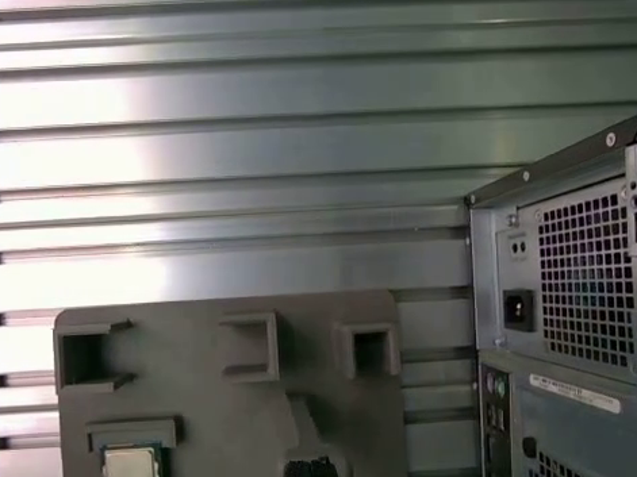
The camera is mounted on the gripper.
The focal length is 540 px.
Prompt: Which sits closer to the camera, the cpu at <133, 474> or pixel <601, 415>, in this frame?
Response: pixel <601, 415>

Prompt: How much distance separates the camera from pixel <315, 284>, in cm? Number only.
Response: 34.9

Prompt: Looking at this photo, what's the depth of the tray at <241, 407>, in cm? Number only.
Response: 33.1

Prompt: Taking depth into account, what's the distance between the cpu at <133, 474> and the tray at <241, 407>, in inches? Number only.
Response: 3.0

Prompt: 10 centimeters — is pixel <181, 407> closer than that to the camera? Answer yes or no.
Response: No.

